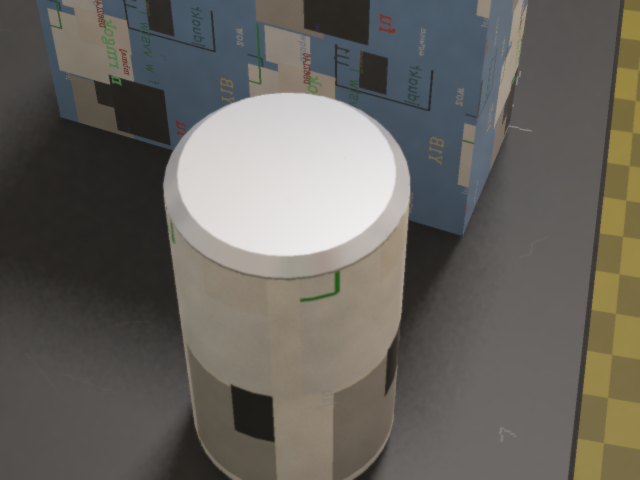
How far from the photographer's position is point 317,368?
0.39 m

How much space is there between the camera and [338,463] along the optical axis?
1.421ft

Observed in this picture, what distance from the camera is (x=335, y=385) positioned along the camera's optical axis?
1.306ft

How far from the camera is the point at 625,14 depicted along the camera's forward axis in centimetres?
152.0

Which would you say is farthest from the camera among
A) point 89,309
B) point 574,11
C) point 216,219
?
point 574,11

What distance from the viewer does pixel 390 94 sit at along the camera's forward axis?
1.553 feet

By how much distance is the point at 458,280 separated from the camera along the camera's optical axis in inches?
19.79

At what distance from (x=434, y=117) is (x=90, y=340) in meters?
0.14

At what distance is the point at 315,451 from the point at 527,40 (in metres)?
0.23

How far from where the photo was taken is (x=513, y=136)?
547 mm

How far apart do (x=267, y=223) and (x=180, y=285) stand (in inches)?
1.62

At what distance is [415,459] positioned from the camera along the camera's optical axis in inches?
17.97

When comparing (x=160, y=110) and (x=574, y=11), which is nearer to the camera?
(x=160, y=110)

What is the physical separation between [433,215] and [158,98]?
0.364 feet

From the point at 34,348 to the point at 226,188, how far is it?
14.7cm

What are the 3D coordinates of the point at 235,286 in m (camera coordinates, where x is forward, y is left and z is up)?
(0.362, 0.022, -0.012)

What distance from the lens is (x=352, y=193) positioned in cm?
36.7

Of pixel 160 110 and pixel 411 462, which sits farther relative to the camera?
pixel 160 110

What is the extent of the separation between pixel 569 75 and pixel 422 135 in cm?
11.2

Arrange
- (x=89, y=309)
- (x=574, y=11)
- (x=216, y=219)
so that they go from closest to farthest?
(x=216, y=219), (x=89, y=309), (x=574, y=11)

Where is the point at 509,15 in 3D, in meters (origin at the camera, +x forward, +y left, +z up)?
(0.469, -0.063, 0.075)

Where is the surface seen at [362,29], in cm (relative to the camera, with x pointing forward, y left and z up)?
(45.6, -1.4, 6.8)
